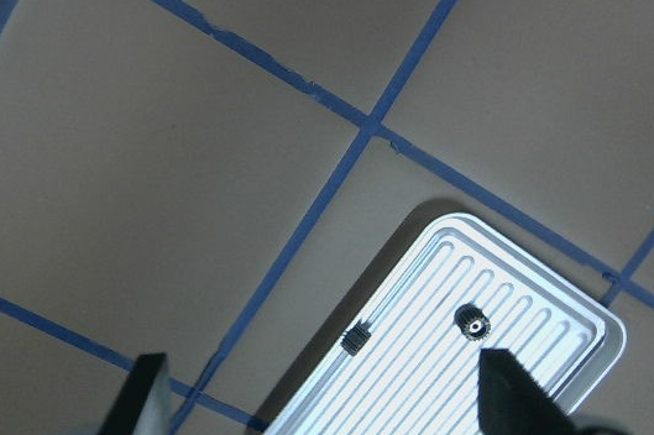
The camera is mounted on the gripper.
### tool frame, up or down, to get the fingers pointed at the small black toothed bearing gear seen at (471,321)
Move the gripper down.

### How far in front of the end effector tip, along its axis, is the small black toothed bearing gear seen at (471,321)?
0.255 m.

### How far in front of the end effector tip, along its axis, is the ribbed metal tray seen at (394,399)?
0.266 m.

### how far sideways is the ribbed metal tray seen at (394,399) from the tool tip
Probably 0.075 m to the right.

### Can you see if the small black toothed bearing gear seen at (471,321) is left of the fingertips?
no

